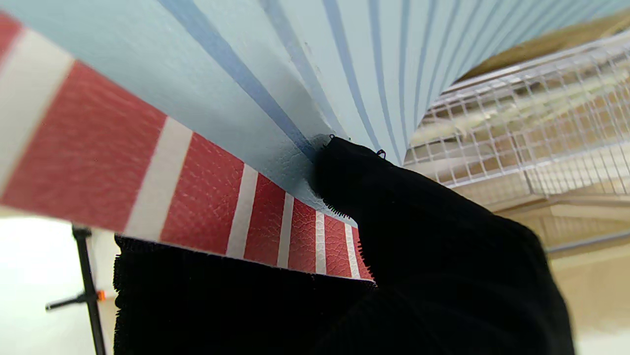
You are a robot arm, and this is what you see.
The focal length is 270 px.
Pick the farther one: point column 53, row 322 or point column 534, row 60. point column 53, row 322
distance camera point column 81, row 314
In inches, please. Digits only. 23.8
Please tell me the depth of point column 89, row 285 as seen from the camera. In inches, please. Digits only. 23.6
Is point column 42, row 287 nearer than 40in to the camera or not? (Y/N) Y
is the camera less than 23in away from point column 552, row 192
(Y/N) Y
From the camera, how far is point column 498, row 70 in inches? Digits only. 9.2
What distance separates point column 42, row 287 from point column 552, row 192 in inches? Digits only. 39.2
